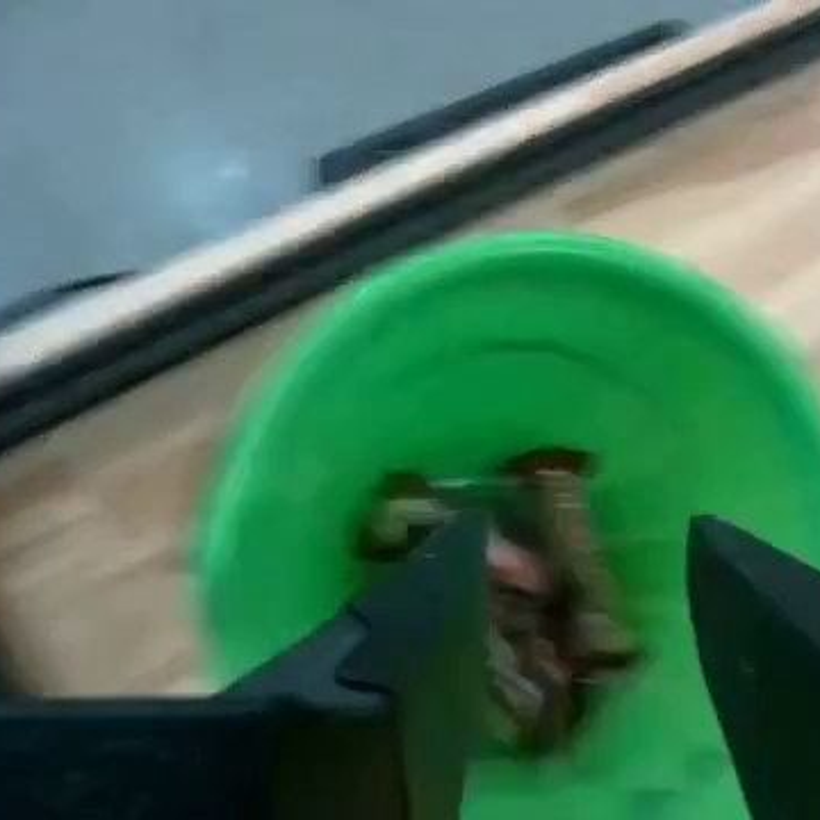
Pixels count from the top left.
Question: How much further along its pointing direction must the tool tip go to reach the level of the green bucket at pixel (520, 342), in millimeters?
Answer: That'd be 127 millimeters.

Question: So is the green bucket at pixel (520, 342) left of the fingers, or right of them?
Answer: I'm going with left.

